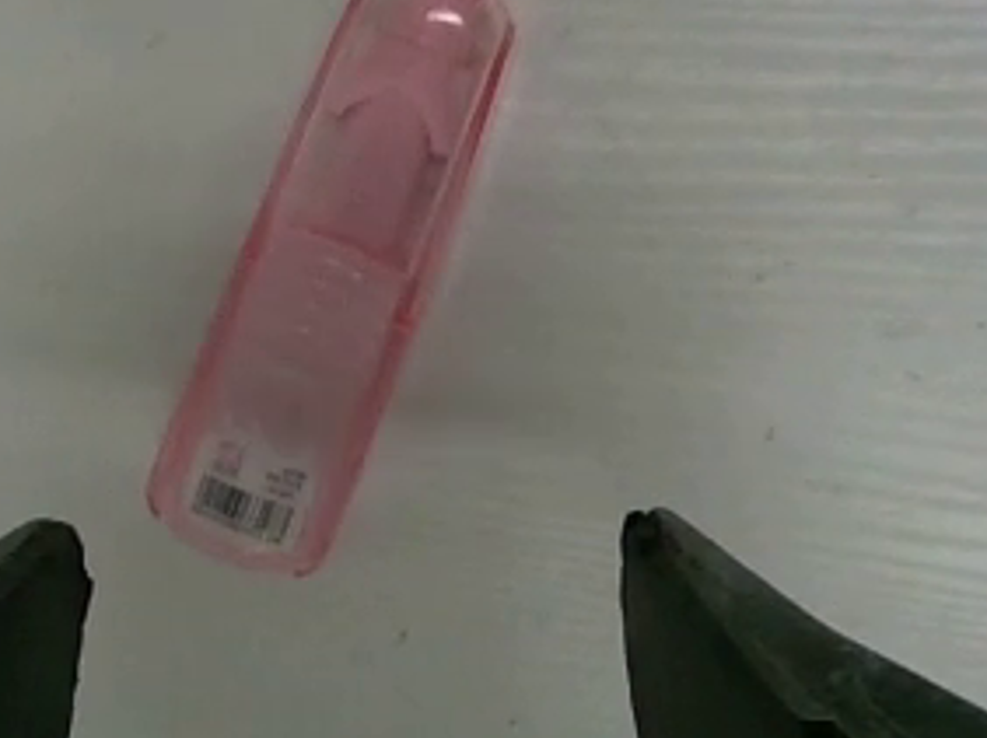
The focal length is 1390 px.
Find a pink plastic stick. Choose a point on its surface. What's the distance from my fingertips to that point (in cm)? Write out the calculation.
Where the fingertips would meet: at (350, 546), depth ≈ 14.9 cm
Pink plastic stick: at (323, 271), depth ≈ 18.4 cm
Ahead = object depth - fingertip depth = 18.4 - 14.9 = 3.5 cm
Right of the fingertips ≈ -0.5 cm
Down from the fingertips ≈ -3.2 cm
Distance = √(ahead² + right² + down²) = √(3.5² + (-0.5)² + (-3.2)²) = 4.8 cm
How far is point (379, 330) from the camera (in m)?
0.188
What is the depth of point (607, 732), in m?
0.202
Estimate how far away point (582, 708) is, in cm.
20.1
